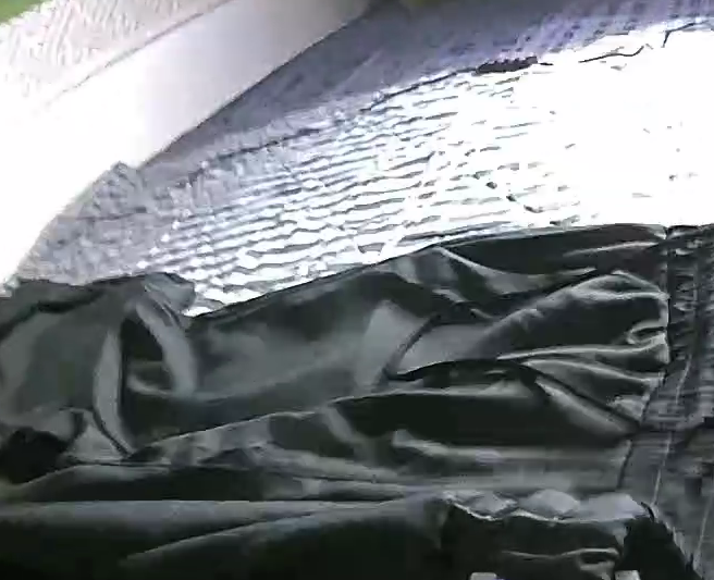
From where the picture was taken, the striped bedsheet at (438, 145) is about 0.568 meters away.
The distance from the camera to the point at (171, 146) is 1.148 meters.
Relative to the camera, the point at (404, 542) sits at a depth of 0.161 meters.
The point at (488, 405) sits 0.226 meters from the camera.
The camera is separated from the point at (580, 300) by 0.265 meters.
